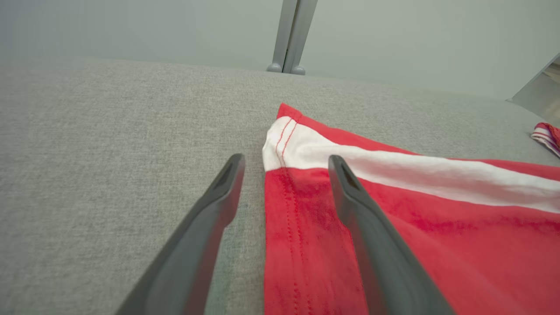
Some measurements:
(1) Okay, the red cloth seen at 306,245 versus the metal post seen at 291,35: which one's closer to the camera?
Solution: the red cloth
(2) Which is nearer to us in this shot, the surface at 453,63 or the surface at 85,13?
Solution: That's the surface at 85,13.
(3) Report the depth value at the surface at 62,78. Measure in cm.
Solution: The surface at 62,78 sits about 18.4 centimeters away.
